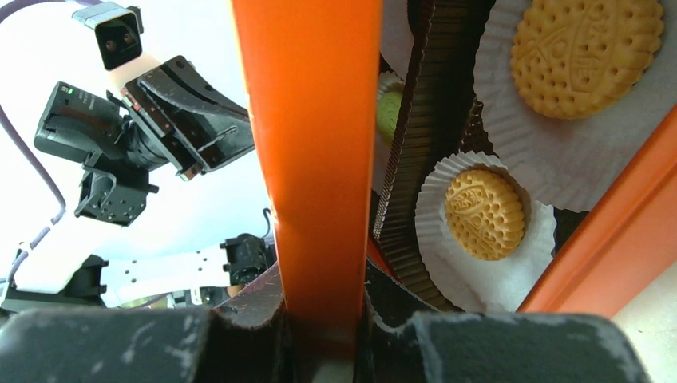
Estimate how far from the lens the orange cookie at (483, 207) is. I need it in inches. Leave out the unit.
11.3
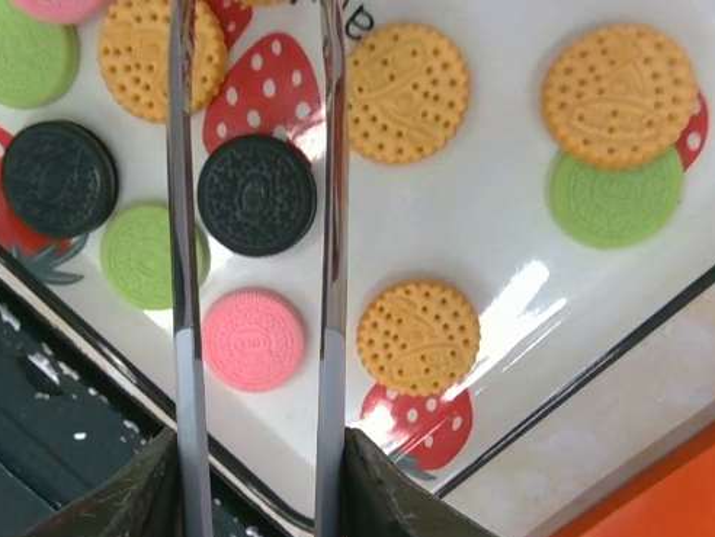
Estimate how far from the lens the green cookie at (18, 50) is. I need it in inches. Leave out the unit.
9.4
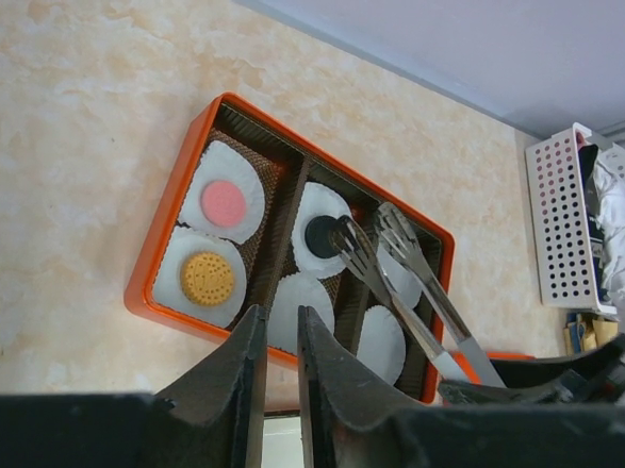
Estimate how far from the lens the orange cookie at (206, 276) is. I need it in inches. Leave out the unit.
15.9
